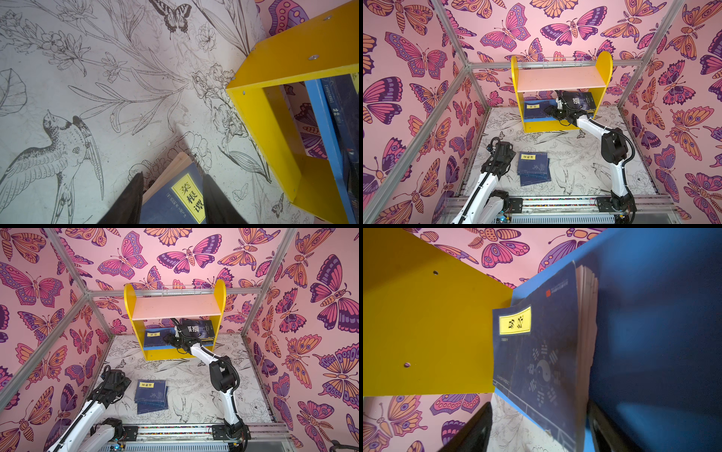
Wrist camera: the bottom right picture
Relative to the end effector, the yellow label at (515, 322) falls on the left.
Counting only the direction the gripper points, the yellow label at (515, 322) is ahead of the jaw tips by 11 centimetres.
